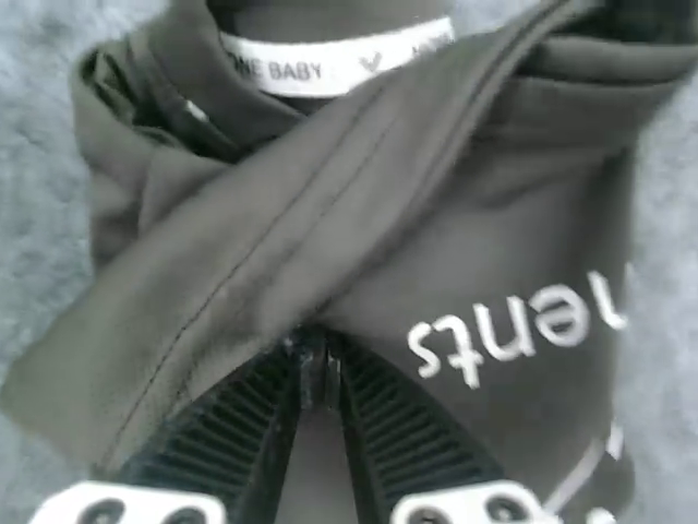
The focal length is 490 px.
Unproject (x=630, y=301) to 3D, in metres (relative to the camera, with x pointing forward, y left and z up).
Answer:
(0.150, -0.082, -0.012)

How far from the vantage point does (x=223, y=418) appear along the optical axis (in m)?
0.094

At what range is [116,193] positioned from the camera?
0.111 m

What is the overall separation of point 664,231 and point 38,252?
0.176 metres

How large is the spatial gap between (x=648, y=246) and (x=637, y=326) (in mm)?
25

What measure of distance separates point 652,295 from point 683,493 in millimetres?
74

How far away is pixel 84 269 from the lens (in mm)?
134

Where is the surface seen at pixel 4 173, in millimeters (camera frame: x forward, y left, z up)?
(127, 92, 23)

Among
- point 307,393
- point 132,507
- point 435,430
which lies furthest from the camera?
point 307,393

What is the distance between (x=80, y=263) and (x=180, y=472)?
0.078m

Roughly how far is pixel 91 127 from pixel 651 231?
150 mm

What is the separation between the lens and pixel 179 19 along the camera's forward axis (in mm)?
99

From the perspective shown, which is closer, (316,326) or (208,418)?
(208,418)

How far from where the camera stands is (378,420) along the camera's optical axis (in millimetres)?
96

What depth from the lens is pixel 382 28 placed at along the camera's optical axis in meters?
0.100

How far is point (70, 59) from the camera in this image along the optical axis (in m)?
0.123

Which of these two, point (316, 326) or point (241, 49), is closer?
point (241, 49)

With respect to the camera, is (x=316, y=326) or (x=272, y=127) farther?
(x=316, y=326)

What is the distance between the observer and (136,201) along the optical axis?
0.367ft

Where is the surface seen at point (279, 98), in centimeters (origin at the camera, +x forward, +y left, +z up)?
(10.5, 1.7, 3.5)

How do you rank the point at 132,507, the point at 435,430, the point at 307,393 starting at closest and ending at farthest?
the point at 132,507, the point at 435,430, the point at 307,393

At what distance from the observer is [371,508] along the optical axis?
81 mm

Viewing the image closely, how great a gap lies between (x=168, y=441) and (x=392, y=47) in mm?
86
